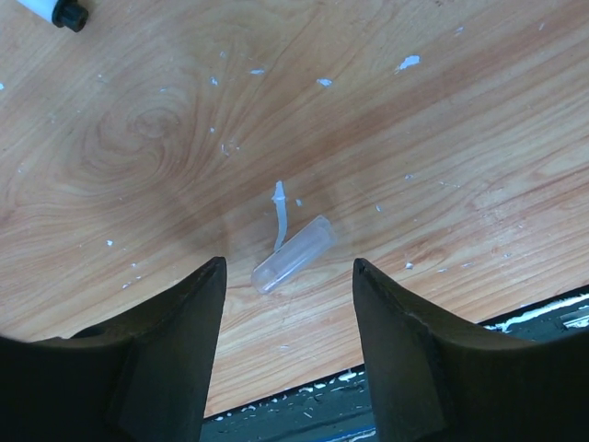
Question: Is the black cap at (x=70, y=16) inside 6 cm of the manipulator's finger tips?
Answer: no

